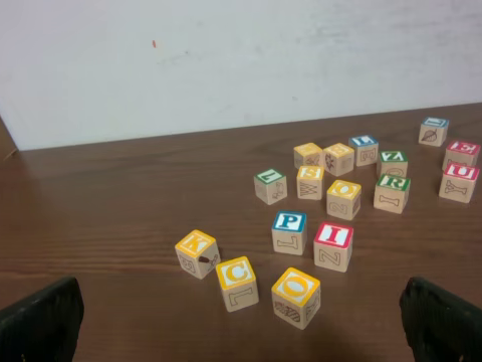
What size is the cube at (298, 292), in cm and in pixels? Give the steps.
True size ≈ 4.1 cm
Edge pixels: (282, 319), (308, 276)
Apparent size = √((308 − 282)² + (319 − 276)²) = 50 px
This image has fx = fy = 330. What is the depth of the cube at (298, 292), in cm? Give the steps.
Distance from the camera = focal length × true size / apparent size = 330 × 4.1 / 50 = 27.1 cm
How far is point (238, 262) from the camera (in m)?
0.288
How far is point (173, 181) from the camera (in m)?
0.484
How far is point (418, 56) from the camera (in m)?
0.534
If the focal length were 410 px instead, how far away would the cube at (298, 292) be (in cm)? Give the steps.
Distance from the camera = focal length × true size / apparent size = 410 × 4.1 / 50 = 33.6 cm
